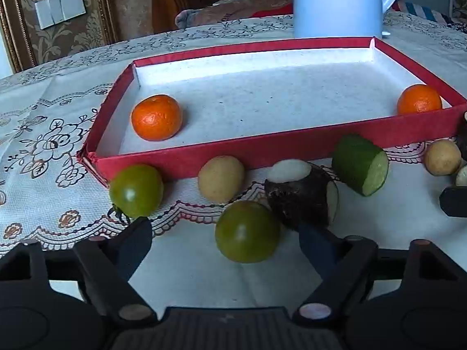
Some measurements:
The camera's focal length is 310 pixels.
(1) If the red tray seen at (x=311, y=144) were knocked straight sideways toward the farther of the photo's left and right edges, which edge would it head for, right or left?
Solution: Left.
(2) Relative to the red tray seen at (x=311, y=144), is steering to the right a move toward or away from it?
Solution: Toward.
